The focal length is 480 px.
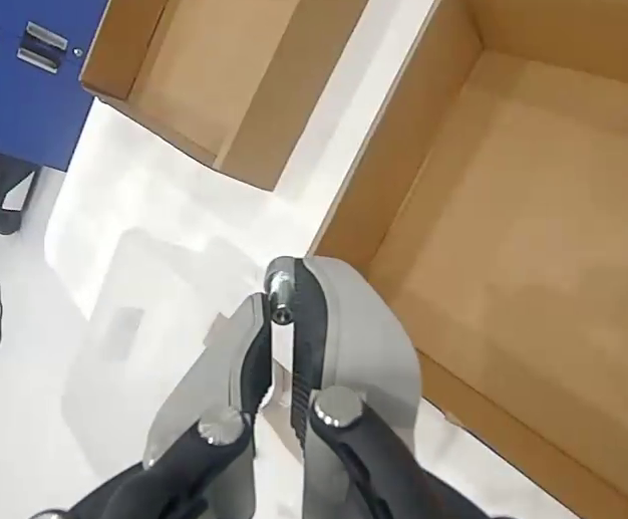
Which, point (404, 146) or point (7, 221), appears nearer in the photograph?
point (404, 146)

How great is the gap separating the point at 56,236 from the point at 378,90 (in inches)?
19.51

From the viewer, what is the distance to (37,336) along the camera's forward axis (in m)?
1.982

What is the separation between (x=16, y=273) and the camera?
219.2 cm

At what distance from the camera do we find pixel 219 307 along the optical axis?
1.487ft

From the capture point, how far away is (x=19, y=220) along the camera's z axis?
2252 millimetres

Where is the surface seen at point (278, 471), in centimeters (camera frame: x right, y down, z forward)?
(-2.5, 17.3, 38.3)

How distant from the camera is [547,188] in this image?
307 mm

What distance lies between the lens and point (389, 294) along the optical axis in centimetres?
35.0

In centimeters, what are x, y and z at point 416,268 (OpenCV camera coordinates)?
(7.4, 0.6, 34.3)

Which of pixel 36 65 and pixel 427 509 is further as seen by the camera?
pixel 36 65

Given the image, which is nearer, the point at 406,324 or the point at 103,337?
the point at 406,324

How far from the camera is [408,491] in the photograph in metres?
0.074

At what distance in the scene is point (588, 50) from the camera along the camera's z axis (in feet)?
0.946

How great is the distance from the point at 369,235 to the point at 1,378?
7.754ft

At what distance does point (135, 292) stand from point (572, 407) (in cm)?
35.2

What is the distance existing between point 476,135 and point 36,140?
133.1cm
